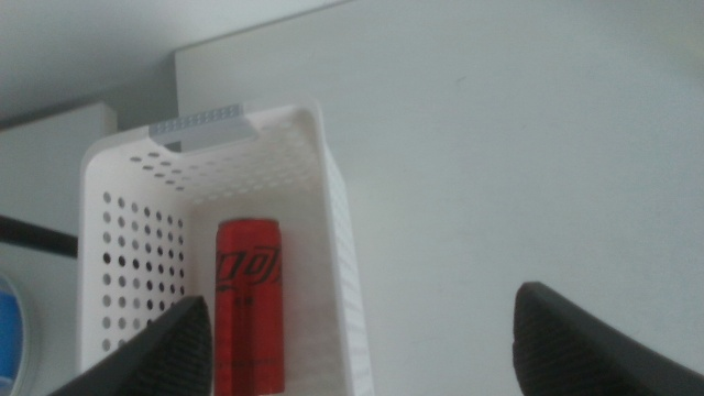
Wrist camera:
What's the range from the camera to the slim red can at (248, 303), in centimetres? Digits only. 39.4
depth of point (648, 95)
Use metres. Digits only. 0.430
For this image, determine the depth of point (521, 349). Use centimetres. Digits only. 11.5
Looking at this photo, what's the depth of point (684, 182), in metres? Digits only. 0.403
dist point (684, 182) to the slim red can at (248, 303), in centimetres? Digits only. 36.3
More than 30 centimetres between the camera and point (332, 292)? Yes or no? Yes
